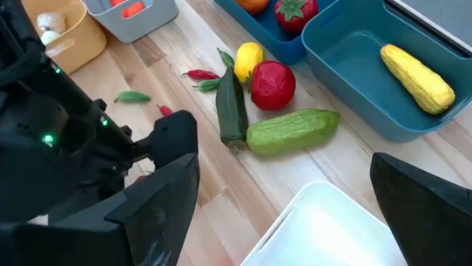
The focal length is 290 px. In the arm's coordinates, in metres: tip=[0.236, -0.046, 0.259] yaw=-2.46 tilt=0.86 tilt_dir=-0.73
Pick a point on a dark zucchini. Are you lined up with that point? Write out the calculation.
Dark zucchini: pixel (231, 110)
Spot straight below the gripper: (310, 236)
Error right in the picture ≈ -0.097 m
Error up in the picture ≈ 0.163 m
Picture right, in the arm's axes = (cos(yaw), sin(yaw)) = (cos(-2.46), sin(-2.46)) = (-0.777, -0.630)
Picture up, in the arm's axes = (-sin(yaw), cos(yaw)) = (0.630, -0.777)
Move = error right * picture right + error up * picture up = -0.097 * (-0.777, -0.630) + 0.163 * (0.630, -0.777) = (0.178, -0.066) m
Target = tip + move = (0.236, -0.046) + (0.178, -0.066) = (0.414, -0.112) m
Distance to move = sqrt(0.178^2 + (-0.066)^2) = 0.190 m
Lined up (within 0.02 m)? 0.190 >= 0.02, so no
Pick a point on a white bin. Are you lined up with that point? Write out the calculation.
White bin: pixel (327, 230)
Spot straight below the gripper: (310, 236)
Error right in the picture ≈ 0.020 m
Error up in the picture ≈ 0.007 m
Picture right, in the arm's axes = (cos(yaw), sin(yaw)) = (cos(-2.46), sin(-2.46)) = (-0.777, -0.630)
Picture up, in the arm's axes = (-sin(yaw), cos(yaw)) = (0.630, -0.777)
Move = error right * picture right + error up * picture up = 0.020 * (-0.777, -0.630) + 0.007 * (0.630, -0.777) = (-0.011, -0.018) m
Target = tip + move = (0.236, -0.046) + (-0.011, -0.018) = (0.225, -0.064) m
Distance to move = sqrt((-0.011)^2 + (-0.018)^2) = 0.021 m
Lined up (within 0.02 m)? 0.021 >= 0.02, so no
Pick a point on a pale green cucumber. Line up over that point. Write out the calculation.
Pale green cucumber: pixel (293, 130)
Spot straight below the gripper: (310, 236)
Error right in the picture ≈ -0.011 m
Error up in the picture ≈ 0.121 m
Picture right, in the arm's axes = (cos(yaw), sin(yaw)) = (cos(-2.46), sin(-2.46)) = (-0.777, -0.630)
Picture up, in the arm's axes = (-sin(yaw), cos(yaw)) = (0.630, -0.777)
Move = error right * picture right + error up * picture up = -0.011 * (-0.777, -0.630) + 0.121 * (0.630, -0.777) = (0.085, -0.087) m
Target = tip + move = (0.236, -0.046) + (0.085, -0.087) = (0.321, -0.133) m
Distance to move = sqrt(0.085^2 + (-0.087)^2) = 0.122 m
Lined up to begin with (within 0.02 m)? 0.122 >= 0.02, so no
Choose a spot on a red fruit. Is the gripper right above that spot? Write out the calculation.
Red fruit: pixel (273, 85)
Spot straight below the gripper: (310, 236)
Error right in the picture ≈ -0.032 m
Error up in the picture ≈ 0.179 m
Picture right, in the arm's axes = (cos(yaw), sin(yaw)) = (cos(-2.46), sin(-2.46)) = (-0.777, -0.630)
Picture up, in the arm's axes = (-sin(yaw), cos(yaw)) = (0.630, -0.777)
Move = error right * picture right + error up * picture up = -0.032 * (-0.777, -0.630) + 0.179 * (0.630, -0.777) = (0.138, -0.119) m
Target = tip + move = (0.236, -0.046) + (0.138, -0.119) = (0.374, -0.165) m
Distance to move = sqrt(0.138^2 + (-0.119)^2) = 0.182 m
Lined up (within 0.02 m)? 0.182 >= 0.02, so no
